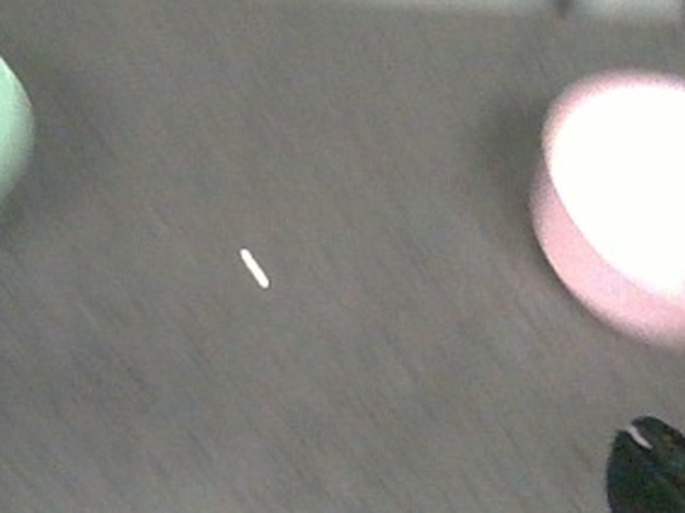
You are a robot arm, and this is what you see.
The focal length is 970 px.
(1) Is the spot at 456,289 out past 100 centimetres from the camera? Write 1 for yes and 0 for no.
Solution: 0
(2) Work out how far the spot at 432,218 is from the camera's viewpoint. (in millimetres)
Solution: 489 millimetres.
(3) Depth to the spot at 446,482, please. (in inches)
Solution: 15.6 inches.
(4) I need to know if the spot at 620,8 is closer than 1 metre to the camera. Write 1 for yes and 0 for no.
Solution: 1
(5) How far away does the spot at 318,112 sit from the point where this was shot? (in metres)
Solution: 0.518 metres.
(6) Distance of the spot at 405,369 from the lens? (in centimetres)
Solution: 42.7 centimetres.
